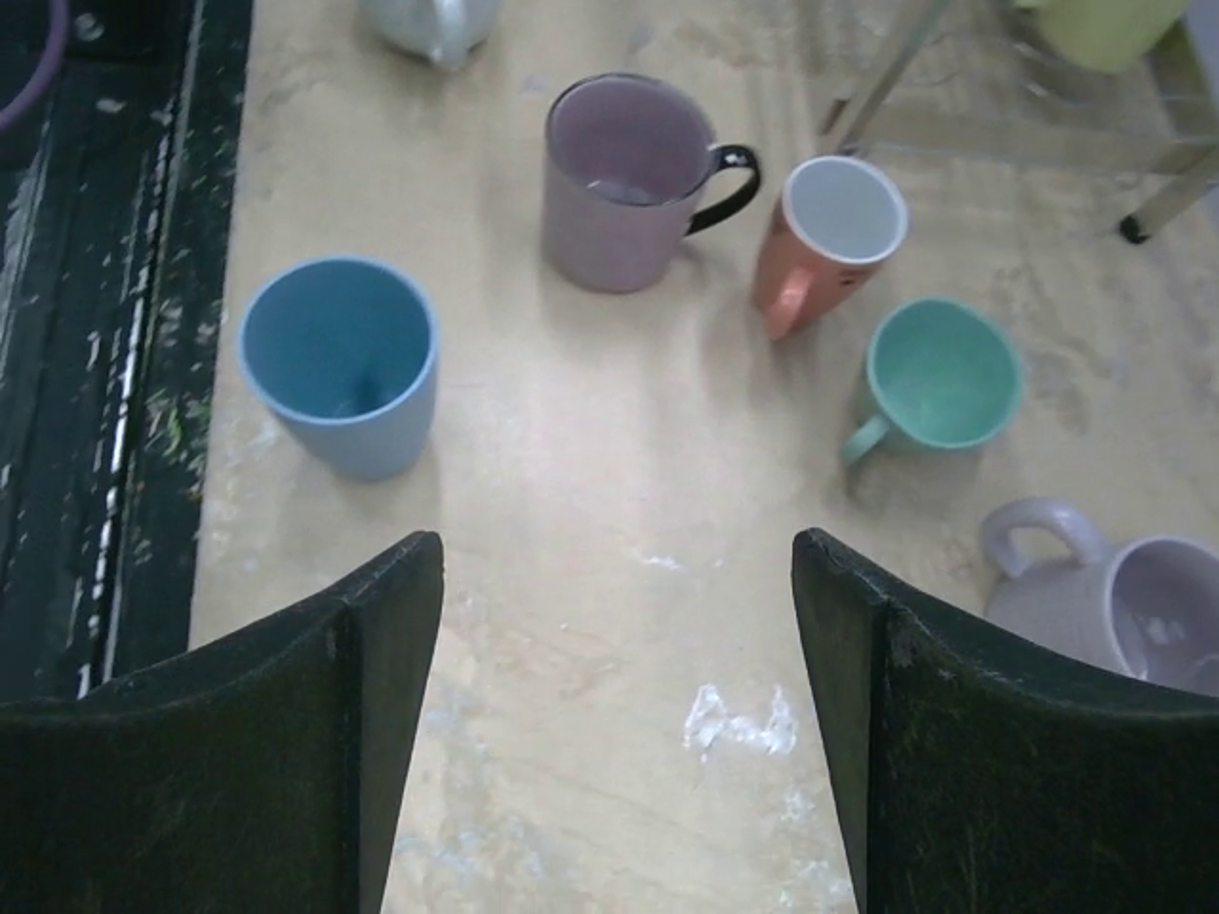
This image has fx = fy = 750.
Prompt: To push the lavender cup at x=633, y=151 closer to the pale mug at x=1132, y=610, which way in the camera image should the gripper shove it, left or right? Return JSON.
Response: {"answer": "right"}

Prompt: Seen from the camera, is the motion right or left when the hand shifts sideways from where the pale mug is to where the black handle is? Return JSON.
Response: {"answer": "left"}

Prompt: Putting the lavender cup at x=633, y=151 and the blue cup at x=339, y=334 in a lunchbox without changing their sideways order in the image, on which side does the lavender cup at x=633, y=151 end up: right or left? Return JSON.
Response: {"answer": "right"}

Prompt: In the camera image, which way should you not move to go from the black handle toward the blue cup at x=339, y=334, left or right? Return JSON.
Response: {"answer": "right"}

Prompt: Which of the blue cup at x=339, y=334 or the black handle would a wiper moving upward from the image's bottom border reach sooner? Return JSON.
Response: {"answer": "the blue cup"}

